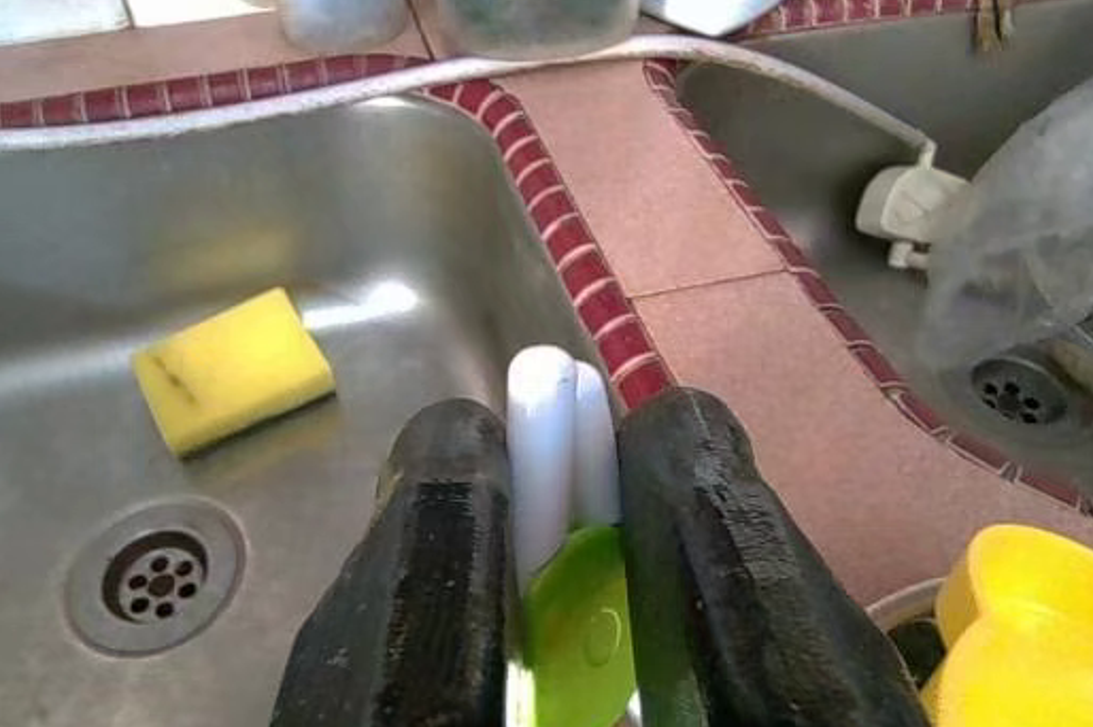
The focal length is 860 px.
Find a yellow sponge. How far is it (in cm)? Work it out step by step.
Location: (245, 364)
Edge pixels: (151, 409), (308, 337)
Size in pixels = sqrt((308 - 151)^2 + (409 - 337)^2) = 173 px
Real size ≈ 9.0 cm
Depth = focal length * real size / size in pixels = 860 * 9.0 / 173 = 44.7 cm
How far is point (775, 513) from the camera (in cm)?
7.3
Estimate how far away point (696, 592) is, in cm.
6.5
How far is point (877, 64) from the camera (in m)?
0.490
